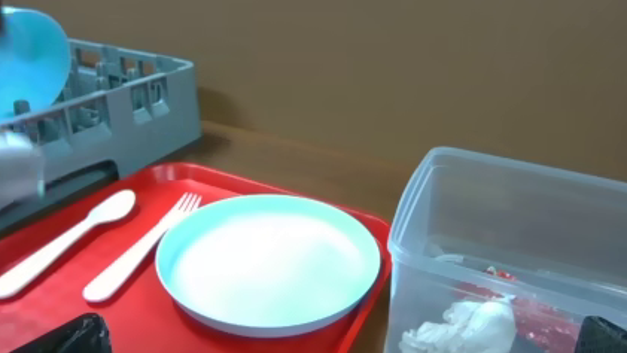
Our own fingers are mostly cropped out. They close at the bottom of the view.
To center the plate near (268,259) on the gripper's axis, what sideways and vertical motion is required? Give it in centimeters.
left 6.6 centimeters; down 18.1 centimeters
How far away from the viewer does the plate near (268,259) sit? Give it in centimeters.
41.8 centimeters
